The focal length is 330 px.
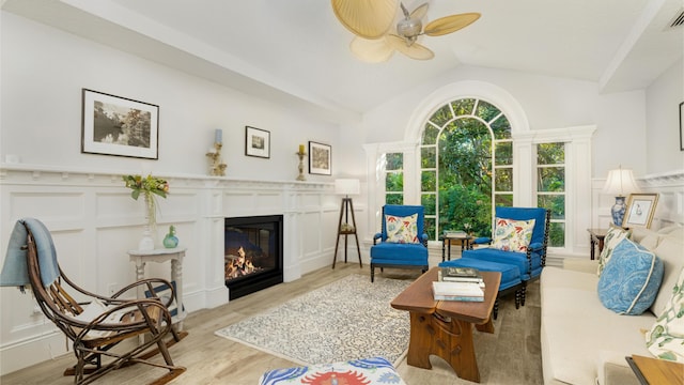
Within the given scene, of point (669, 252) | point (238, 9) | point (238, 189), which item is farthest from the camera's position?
point (238, 189)

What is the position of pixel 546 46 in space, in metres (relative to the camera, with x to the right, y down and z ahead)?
(2.23, -1.59, 3.60)

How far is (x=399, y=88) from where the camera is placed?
17.1 ft

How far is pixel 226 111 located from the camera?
3764 mm

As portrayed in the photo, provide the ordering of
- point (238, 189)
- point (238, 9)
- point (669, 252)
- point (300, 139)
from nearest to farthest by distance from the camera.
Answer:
point (669, 252)
point (238, 9)
point (238, 189)
point (300, 139)

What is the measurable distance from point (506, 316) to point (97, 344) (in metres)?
3.23

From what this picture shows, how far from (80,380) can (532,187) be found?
5.03 m

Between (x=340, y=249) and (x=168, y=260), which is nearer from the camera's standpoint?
(x=168, y=260)

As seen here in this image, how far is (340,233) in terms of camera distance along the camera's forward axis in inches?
209

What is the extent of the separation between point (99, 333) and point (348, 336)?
66.3 inches

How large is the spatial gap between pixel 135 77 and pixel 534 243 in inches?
173

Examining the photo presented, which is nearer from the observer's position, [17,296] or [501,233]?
[17,296]

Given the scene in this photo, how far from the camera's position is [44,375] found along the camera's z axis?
6.98 feet

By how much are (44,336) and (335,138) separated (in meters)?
4.42

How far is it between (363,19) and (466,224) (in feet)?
12.2

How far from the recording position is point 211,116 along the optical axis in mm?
3602

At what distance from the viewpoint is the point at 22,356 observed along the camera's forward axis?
2.23 m

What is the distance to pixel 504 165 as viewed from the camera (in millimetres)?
4742

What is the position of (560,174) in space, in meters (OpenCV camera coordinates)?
(2.94, -0.24, 4.45)

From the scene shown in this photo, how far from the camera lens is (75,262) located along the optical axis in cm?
251

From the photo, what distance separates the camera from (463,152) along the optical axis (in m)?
5.03

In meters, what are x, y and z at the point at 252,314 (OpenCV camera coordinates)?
(-0.86, 1.18, 3.18)

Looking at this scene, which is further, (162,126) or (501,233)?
(501,233)
